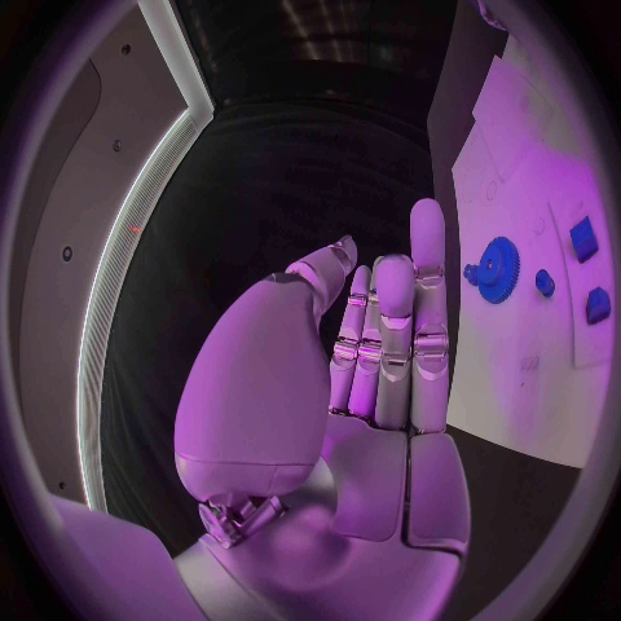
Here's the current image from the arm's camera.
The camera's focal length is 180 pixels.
Question: If I'm looking through this camera, how far away is the spot at pixel (280, 228)?
Options: 66.0 cm | 108.4 cm | 24.5 cm | 40.2 cm
Answer: 66.0 cm

Question: In terms of distance from the camera, does the spot at pixel (183, 198) exceed the spot at pixel (370, 202)?
Options: No | Yes
Answer: Yes

Question: Depth reading at the spot at pixel (168, 285)?
Options: 67.5 cm | 18.8 cm | 9.9 cm | 35.6 cm
Answer: 67.5 cm

Question: What's the range from the camera to the spot at pixel (241, 126)?
Options: 54.5 cm | 133.7 cm | 85.3 cm | 34.8 cm
Answer: 85.3 cm

